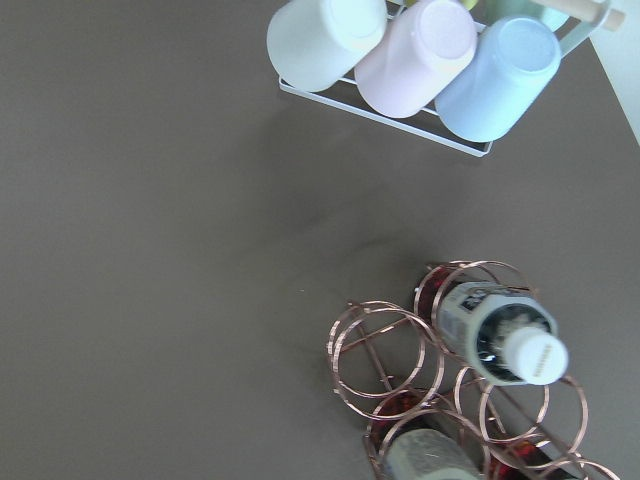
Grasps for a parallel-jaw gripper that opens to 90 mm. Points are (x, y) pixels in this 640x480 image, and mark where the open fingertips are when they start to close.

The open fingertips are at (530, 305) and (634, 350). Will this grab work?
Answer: No

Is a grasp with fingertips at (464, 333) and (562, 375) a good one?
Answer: Yes

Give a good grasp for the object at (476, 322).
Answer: [[473, 392], [571, 346]]

